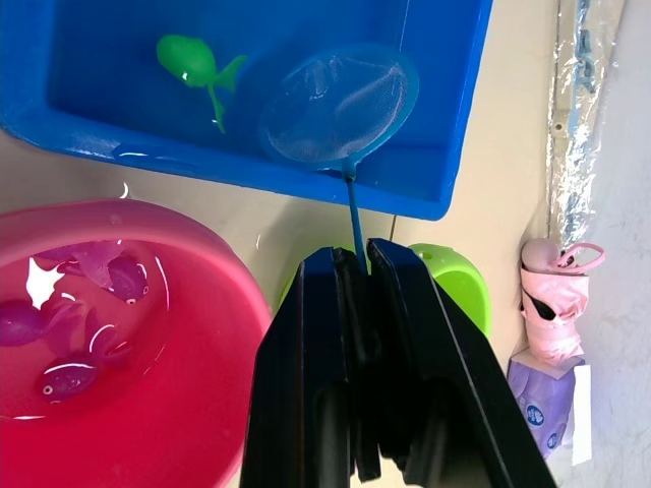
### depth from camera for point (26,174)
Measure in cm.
12.6

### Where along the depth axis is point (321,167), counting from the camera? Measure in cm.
16.5

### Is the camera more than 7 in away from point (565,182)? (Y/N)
Y

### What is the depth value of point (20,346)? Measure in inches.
5.8

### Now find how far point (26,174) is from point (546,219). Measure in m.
0.435

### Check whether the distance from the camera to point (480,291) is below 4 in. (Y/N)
N

